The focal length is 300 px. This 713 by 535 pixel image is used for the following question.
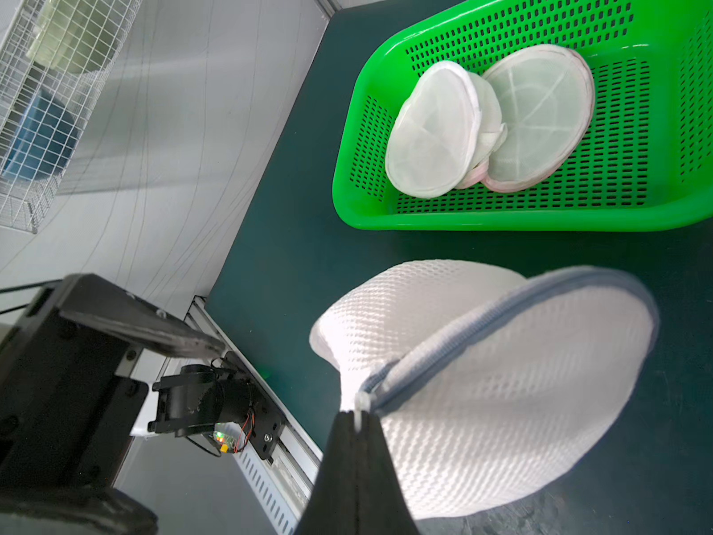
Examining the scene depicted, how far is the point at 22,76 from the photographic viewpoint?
1.205 ft

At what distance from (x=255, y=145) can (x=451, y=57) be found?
45.8 centimetres

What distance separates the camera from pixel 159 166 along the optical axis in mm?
573

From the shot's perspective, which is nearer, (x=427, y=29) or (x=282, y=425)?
(x=427, y=29)

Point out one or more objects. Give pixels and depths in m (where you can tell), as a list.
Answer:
- zipper [495, 319]
- green basket [469, 221]: 0.295 m

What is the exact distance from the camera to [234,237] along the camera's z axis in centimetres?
73.1

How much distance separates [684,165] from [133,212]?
79.2 centimetres

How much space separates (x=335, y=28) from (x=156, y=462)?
3.264 feet

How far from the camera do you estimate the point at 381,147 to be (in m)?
0.463

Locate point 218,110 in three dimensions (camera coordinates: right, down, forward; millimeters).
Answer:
(-286, -304, 609)

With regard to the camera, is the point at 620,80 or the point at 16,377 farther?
the point at 620,80

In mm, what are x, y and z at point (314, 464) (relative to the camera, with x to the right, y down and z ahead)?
(-60, 260, 432)

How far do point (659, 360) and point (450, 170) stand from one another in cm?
26.0

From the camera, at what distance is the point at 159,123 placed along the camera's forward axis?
548 millimetres

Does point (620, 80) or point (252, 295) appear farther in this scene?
point (252, 295)

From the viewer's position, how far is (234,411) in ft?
1.586

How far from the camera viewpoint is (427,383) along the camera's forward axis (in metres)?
0.112

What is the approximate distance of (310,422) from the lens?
451 millimetres
